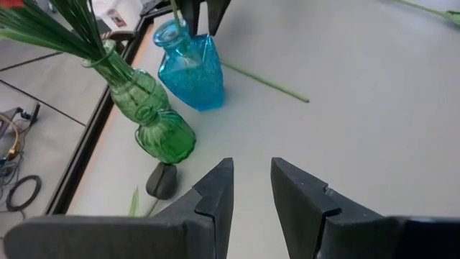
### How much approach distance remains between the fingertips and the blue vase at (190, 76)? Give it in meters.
0.209 m

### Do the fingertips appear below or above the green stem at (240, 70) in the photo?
below

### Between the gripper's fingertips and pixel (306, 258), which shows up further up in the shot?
the gripper's fingertips

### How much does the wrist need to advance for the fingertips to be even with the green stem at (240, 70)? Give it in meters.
0.304 m

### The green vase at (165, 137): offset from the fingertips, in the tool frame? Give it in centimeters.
left 9.5 cm, down 5.3 cm and forward 18.1 cm

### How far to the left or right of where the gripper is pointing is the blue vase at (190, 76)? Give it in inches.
left 2.5 in

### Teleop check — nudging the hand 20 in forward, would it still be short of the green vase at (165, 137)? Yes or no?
no

